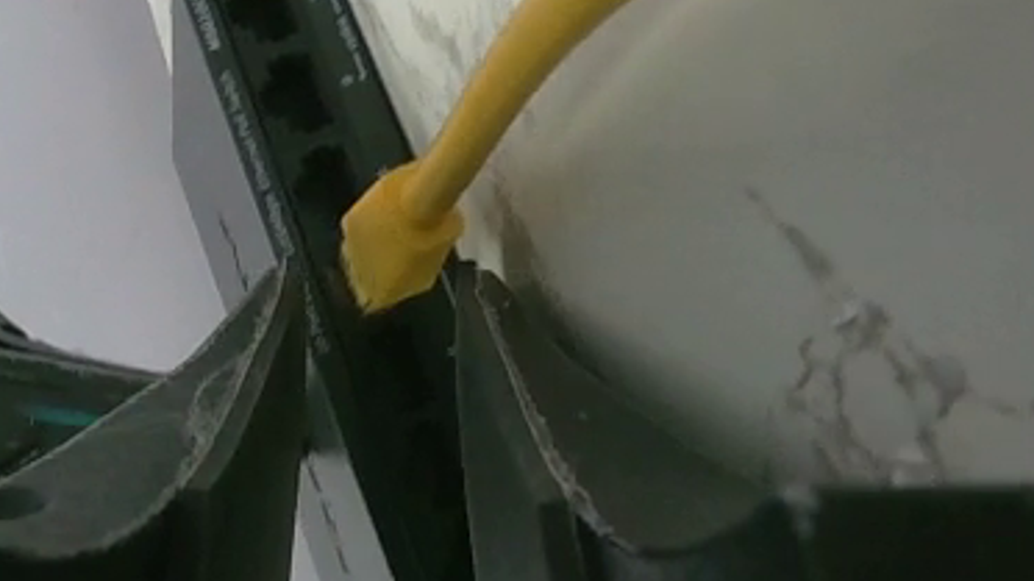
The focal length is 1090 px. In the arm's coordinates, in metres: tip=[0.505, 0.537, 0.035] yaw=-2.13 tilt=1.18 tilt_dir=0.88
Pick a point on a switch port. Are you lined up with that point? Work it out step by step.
Switch port: at (323, 176)
Going straight down, the gripper lands at: (377, 290)
Offset right in the picture ≈ -0.023 m
Offset up in the picture ≈ 0.000 m
Picture right, in the arm's axes = (cos(yaw), sin(yaw)) = (cos(-2.13), sin(-2.13)) = (-0.531, -0.848)
Picture up, in the arm's axes = (-sin(yaw), cos(yaw)) = (0.848, -0.531)
Move = offset right × picture right + offset up × picture up = -0.023 × (-0.531, -0.848) + 0.000 × (0.848, -0.531) = (0.012, 0.020) m
New position = tip + move = (0.505, 0.537) + (0.012, 0.020) = (0.517, 0.557) m
Distance to move = √(0.012² + 0.020²) = 0.023 m
Lined up (within 0.02 m)? 0.023 ≥ 0.02, so no
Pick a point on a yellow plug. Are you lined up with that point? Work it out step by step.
Yellow plug: at (398, 251)
Going straight down, the gripper lands at: (377, 290)
Offset right in the picture ≈ 0.004 m
Offset up in the picture ≈ 0.011 m
Picture right, in the arm's axes = (cos(yaw), sin(yaw)) = (cos(-2.13), sin(-2.13)) = (-0.531, -0.848)
Picture up, in the arm's axes = (-sin(yaw), cos(yaw)) = (0.848, -0.531)
Move = offset right × picture right + offset up × picture up = 0.004 × (-0.531, -0.848) + 0.011 × (0.848, -0.531) = (0.007, -0.009) m
New position = tip + move = (0.505, 0.537) + (0.007, -0.009) = (0.512, 0.528) m
Distance to move = √(0.007² + (-0.009)²) = 0.011 m
Lined up (within 0.02 m)? 0.011 < 0.02, so yes
